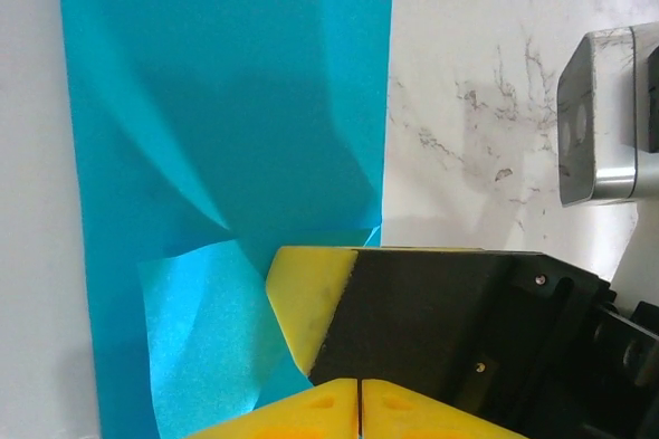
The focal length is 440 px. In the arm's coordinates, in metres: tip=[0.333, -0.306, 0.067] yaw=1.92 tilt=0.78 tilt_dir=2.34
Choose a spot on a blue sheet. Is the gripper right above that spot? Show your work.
Blue sheet: pixel (229, 116)
Going straight down, the gripper lands at: (305, 369)
Gap right in the picture ≈ 0.000 m
Gap up in the picture ≈ 0.064 m
Picture right, in the arm's axes = (cos(yaw), sin(yaw)) = (cos(1.92), sin(1.92)) = (-0.342, 0.940)
Picture up, in the arm's axes = (-sin(yaw), cos(yaw)) = (-0.940, -0.342)
Move = gap right × picture right + gap up × picture up = 0.000 × (-0.342, 0.940) + 0.064 × (-0.940, -0.342) = (-0.060, -0.022) m
New position = tip + move = (0.333, -0.306) + (-0.060, -0.022) = (0.273, -0.328) m
Length of the move = √((-0.060)² + (-0.022)²) = 0.064 m
Lined up (within 0.02 m)? 0.064 ≥ 0.02, so no
